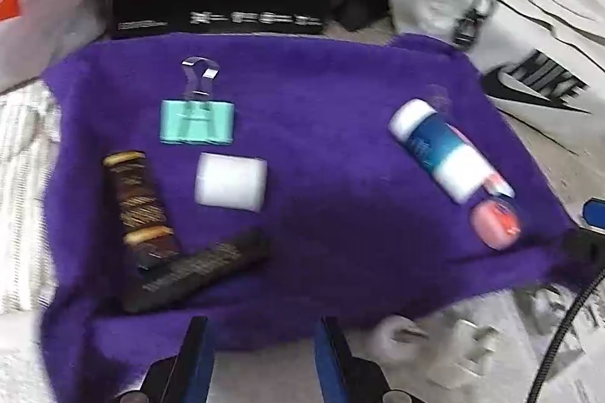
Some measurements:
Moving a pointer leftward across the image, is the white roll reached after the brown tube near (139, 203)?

no

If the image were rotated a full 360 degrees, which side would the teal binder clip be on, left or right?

left

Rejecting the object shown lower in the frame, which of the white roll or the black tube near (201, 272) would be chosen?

the white roll

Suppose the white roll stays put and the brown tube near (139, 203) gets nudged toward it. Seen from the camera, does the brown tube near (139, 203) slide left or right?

right

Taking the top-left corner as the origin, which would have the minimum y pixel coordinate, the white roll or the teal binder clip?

the teal binder clip

